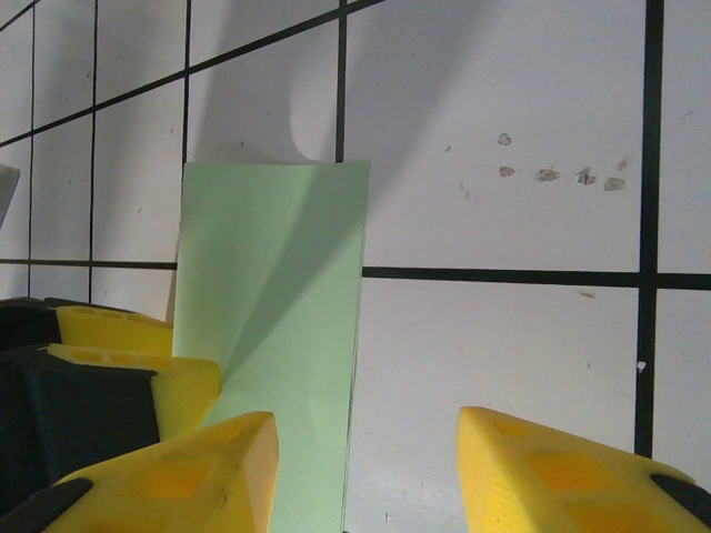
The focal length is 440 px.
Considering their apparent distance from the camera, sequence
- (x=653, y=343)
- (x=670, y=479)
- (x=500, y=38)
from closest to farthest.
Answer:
(x=670, y=479) < (x=653, y=343) < (x=500, y=38)

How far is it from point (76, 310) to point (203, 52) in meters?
0.137

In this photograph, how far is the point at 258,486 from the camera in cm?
7.9

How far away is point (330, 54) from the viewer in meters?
0.171

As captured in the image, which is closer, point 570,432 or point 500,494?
point 500,494

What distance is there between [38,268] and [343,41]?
0.298m

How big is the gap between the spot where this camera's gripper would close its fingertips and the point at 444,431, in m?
0.059

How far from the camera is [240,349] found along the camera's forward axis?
0.198 m

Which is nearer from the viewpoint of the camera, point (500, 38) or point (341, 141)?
point (500, 38)

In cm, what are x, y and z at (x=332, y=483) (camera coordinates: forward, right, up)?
(16.9, -0.9, -8.2)

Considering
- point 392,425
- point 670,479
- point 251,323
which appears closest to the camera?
point 670,479

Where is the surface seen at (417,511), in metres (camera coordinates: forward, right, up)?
(0.148, 0.021, -0.082)

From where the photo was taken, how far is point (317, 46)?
6.87 inches

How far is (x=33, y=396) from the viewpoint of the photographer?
0.133 meters

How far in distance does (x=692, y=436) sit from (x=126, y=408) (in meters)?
0.164

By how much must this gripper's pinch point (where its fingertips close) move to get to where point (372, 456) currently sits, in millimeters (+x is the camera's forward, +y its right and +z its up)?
(65, 4, -33)

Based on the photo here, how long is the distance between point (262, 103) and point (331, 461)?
0.499ft

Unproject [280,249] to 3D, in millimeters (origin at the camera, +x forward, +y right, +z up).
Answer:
(185, -31, 9)

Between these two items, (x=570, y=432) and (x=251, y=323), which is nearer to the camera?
(x=570, y=432)

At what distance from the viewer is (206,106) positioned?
0.703 feet

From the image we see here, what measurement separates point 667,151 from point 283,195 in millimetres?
132

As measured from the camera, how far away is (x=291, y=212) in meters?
0.182

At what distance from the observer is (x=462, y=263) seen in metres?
0.140

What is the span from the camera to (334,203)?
0.169m

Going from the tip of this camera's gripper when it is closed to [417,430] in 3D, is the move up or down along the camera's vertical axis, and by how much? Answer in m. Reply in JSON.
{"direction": "down", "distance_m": 0.020}

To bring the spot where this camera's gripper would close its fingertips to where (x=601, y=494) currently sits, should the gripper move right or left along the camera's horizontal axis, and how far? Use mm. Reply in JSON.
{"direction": "right", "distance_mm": 31}

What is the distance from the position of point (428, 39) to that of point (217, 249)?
0.421 ft
